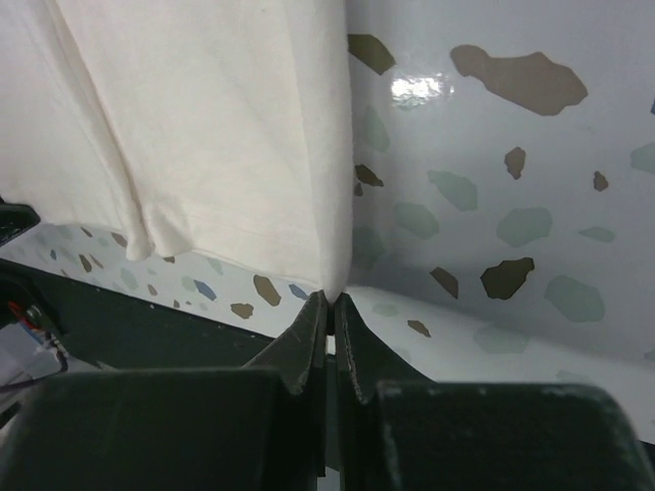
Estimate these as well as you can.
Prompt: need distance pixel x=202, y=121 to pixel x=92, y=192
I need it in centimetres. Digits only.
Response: 10.5

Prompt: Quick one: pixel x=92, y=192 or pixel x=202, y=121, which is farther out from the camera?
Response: pixel x=92, y=192

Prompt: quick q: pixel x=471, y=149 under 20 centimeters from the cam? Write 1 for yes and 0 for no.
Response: 1

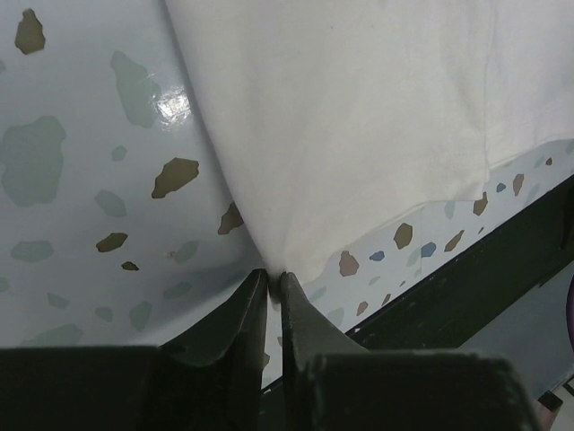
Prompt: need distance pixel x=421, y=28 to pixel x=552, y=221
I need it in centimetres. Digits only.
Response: 25.4

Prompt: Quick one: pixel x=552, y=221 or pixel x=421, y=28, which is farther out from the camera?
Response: pixel x=552, y=221

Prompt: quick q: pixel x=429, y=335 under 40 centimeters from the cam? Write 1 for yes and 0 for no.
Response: 1

